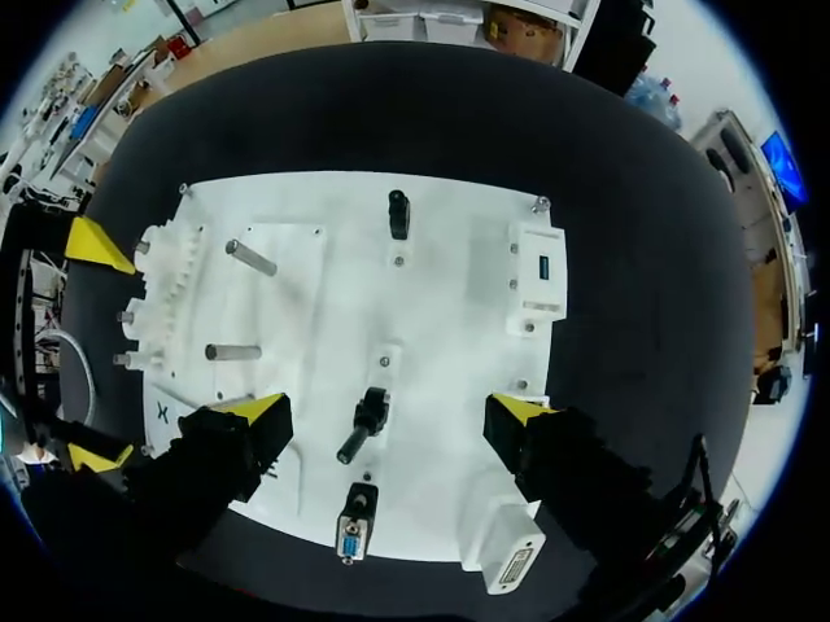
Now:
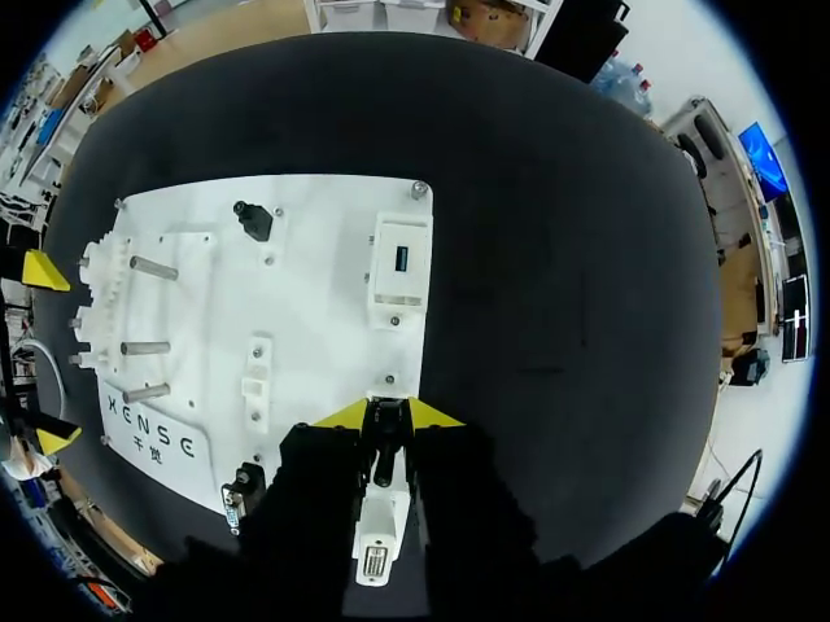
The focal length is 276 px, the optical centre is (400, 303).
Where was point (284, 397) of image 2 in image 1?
[411, 408]
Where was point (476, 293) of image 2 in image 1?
[587, 303]
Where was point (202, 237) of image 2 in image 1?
[312, 230]
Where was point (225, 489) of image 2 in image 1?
[343, 516]
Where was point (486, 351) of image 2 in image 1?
[595, 356]
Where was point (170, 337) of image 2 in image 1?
[262, 341]
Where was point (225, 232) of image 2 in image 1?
[340, 227]
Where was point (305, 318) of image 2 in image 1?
[440, 323]
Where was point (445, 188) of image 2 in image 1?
[555, 205]
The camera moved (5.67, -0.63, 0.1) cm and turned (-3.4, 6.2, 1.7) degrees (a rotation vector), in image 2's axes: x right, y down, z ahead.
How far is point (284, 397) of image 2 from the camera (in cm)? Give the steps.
Same point in image 1: (411, 408)
Lens distortion: too large to triangulate
Depth by eye ≈ 13.7 cm
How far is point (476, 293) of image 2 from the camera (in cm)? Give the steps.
Same point in image 1: (587, 303)
Lens distortion: too large to triangulate
Depth by eye ≈ 15.3 cm
